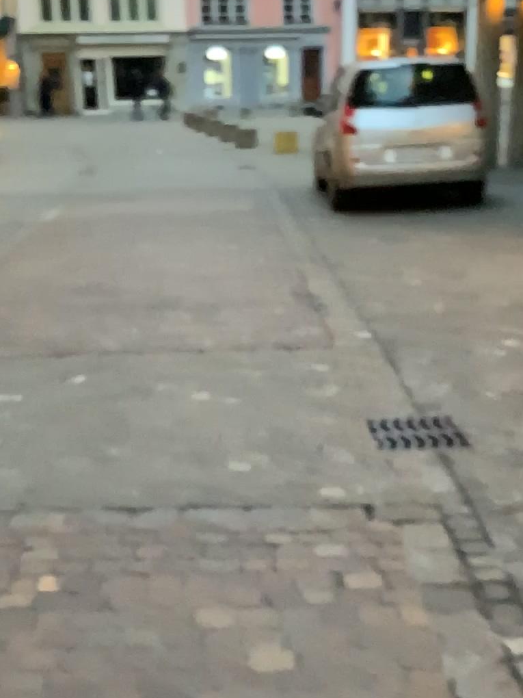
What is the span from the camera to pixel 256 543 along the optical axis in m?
3.29

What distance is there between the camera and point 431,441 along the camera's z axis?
425cm

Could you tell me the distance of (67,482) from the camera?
388 centimetres

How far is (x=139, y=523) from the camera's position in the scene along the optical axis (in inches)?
136

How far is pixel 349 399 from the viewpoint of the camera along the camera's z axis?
4.82 m

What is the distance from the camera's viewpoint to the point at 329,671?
8.34 ft

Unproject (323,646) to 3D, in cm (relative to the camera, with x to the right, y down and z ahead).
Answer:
(15, 73, 266)

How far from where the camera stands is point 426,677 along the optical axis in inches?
98.9

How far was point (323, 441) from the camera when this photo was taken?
428cm

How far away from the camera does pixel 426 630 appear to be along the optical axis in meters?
2.74
